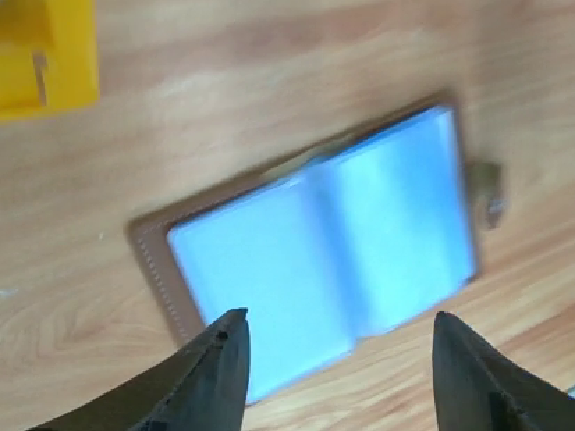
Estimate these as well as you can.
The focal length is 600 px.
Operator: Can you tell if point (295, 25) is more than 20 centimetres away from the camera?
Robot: yes
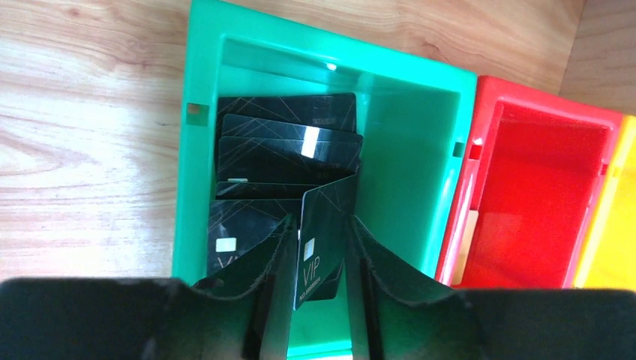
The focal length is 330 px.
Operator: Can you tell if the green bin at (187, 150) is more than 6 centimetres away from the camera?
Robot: yes
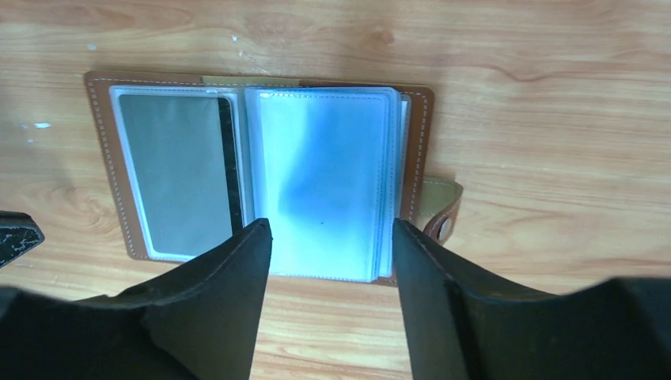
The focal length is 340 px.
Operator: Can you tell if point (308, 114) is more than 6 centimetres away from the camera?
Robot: yes
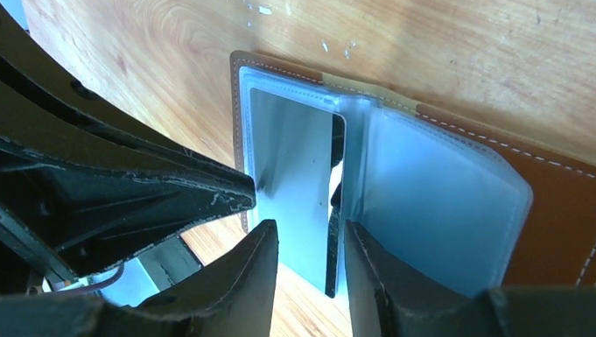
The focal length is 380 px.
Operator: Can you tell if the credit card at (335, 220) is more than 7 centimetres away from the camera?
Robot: yes
